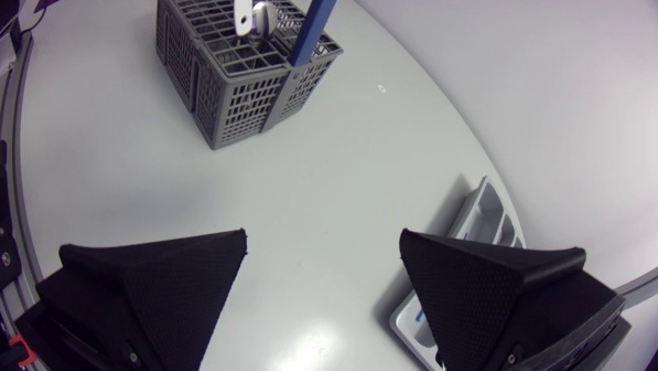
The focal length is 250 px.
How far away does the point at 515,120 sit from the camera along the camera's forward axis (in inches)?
20.69

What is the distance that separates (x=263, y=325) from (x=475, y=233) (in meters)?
0.41

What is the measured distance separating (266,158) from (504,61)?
2.048ft

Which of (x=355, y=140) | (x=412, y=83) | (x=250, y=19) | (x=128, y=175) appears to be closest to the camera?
(x=250, y=19)

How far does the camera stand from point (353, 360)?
24.0cm

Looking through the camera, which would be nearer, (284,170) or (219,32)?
(219,32)

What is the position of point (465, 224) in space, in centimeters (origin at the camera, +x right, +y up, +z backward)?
(21.1, -6.3, -34.5)

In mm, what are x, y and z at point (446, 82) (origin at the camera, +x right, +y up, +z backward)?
(338, 289, -615)

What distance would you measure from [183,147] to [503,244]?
57.7 cm

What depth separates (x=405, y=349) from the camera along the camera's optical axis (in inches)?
10.74

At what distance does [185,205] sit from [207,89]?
0.12 metres

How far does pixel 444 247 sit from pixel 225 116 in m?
0.21

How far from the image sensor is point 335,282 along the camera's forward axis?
27.2cm

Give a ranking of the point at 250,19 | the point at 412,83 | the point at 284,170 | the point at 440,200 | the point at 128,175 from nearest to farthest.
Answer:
the point at 250,19 < the point at 128,175 < the point at 284,170 < the point at 440,200 < the point at 412,83

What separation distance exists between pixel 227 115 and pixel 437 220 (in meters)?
0.35

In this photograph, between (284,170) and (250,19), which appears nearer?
(250,19)

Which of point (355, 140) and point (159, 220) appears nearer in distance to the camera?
point (159, 220)

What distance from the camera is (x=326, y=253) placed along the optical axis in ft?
0.92

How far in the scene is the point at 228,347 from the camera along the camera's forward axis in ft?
0.63

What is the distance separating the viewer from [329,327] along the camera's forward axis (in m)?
0.25

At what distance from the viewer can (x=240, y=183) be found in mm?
266

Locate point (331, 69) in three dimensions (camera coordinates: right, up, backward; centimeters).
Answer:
(0.4, 21.1, -42.2)

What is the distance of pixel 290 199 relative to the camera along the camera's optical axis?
28.7 cm
